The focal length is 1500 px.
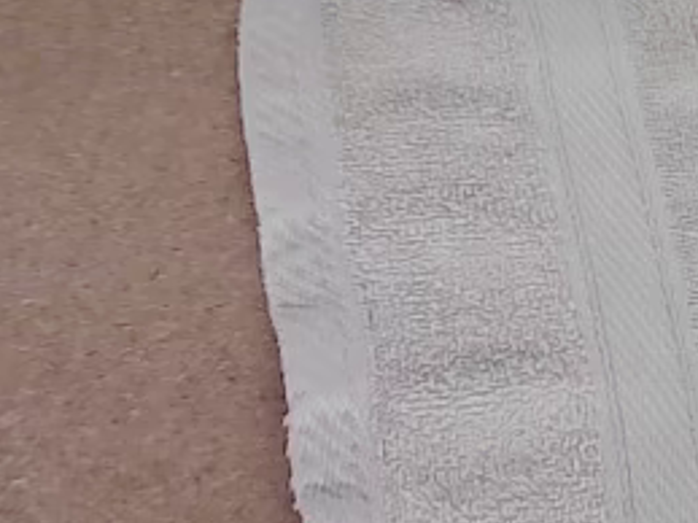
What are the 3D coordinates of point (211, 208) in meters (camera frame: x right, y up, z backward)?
(-0.029, 0.011, -0.314)

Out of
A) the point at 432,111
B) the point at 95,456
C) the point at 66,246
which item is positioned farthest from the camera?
the point at 432,111

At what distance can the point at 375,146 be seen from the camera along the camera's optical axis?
320 millimetres

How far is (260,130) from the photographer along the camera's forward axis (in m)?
0.318

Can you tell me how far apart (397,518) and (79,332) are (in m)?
0.074

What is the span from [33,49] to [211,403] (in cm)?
9.5

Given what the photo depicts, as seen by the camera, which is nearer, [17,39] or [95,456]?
[95,456]

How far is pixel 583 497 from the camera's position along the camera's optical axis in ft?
0.955

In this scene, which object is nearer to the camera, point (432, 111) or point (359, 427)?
point (359, 427)

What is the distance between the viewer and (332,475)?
287 millimetres

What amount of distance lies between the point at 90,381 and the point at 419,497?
0.069 metres

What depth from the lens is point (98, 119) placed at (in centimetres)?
32.1

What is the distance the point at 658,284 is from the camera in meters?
0.313

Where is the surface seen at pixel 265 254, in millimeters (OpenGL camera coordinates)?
(-17, 1, -306)

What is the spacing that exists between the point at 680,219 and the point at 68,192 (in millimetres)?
133

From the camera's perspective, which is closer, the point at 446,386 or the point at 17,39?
the point at 446,386

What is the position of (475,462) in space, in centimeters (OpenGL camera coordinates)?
(2.5, -3.9, -29.2)

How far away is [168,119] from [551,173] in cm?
8.4

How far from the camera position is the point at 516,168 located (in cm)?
32.2

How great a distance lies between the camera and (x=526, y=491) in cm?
29.0

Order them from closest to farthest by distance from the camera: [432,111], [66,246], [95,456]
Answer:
[95,456], [66,246], [432,111]

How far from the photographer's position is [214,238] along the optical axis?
31.1cm

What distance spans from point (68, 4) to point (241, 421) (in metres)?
0.110
